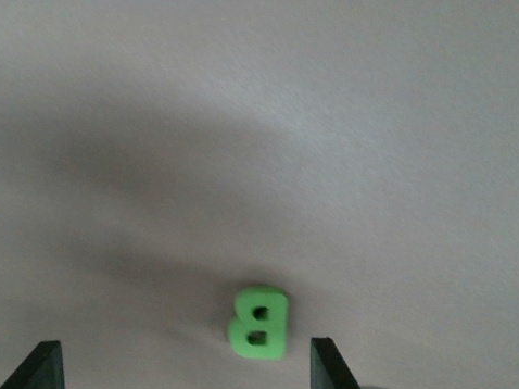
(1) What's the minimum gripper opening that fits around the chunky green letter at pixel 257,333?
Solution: 2.5 centimetres
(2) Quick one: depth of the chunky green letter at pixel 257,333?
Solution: 19.0 centimetres
